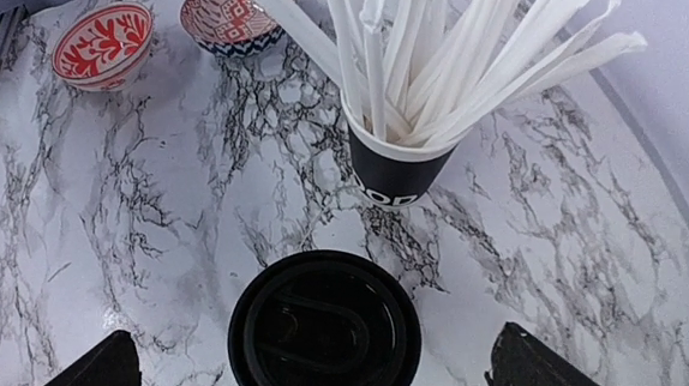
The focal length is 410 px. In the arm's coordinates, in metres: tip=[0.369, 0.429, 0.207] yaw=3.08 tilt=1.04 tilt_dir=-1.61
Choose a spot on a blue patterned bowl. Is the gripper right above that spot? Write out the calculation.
Blue patterned bowl: pixel (237, 12)
Going straight down, the gripper lands at: (319, 374)
Error right in the picture ≈ -0.088 m
Error up in the picture ≈ 0.365 m
Picture right, in the arm's axes = (cos(yaw), sin(yaw)) = (cos(3.08), sin(3.08)) = (-0.998, 0.062)
Picture up, in the arm's axes = (-sin(yaw), cos(yaw)) = (-0.062, -0.998)
Move = error right × picture right + error up × picture up = -0.088 × (-0.998, 0.062) + 0.365 × (-0.062, -0.998) = (0.065, -0.370) m
Target = tip + move = (0.369, 0.429) + (0.065, -0.370) = (0.434, 0.059) m
Length of the move = √(0.065² + (-0.370)²) = 0.376 m
Lined up (within 0.02 m)? 0.376 ≥ 0.02, so no
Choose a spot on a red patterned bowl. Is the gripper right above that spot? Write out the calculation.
Red patterned bowl: pixel (103, 43)
Going straight down, the gripper lands at: (319, 374)
Error right in the picture ≈ -0.240 m
Error up in the picture ≈ 0.326 m
Picture right, in the arm's axes = (cos(yaw), sin(yaw)) = (cos(3.08), sin(3.08)) = (-0.998, 0.062)
Picture up, in the arm's axes = (-sin(yaw), cos(yaw)) = (-0.062, -0.998)
Move = error right × picture right + error up × picture up = -0.240 × (-0.998, 0.062) + 0.326 × (-0.062, -0.998) = (0.219, -0.340) m
Target = tip + move = (0.369, 0.429) + (0.219, -0.340) = (0.588, 0.089) m
Length of the move = √(0.219² + (-0.340)²) = 0.404 m
Lined up (within 0.02 m)? 0.404 ≥ 0.02, so no
